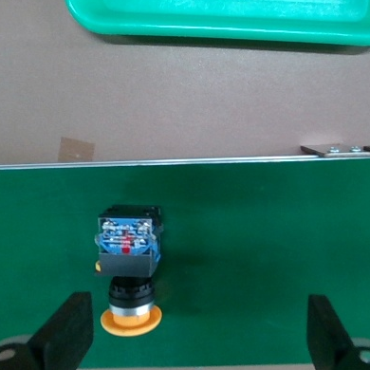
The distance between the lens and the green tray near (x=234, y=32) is 263 millimetres.
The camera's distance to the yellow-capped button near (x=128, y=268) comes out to 219 millimetres.
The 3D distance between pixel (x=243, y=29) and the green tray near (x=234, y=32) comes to 7 millimetres.
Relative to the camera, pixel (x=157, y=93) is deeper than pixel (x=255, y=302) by 51 millimetres.
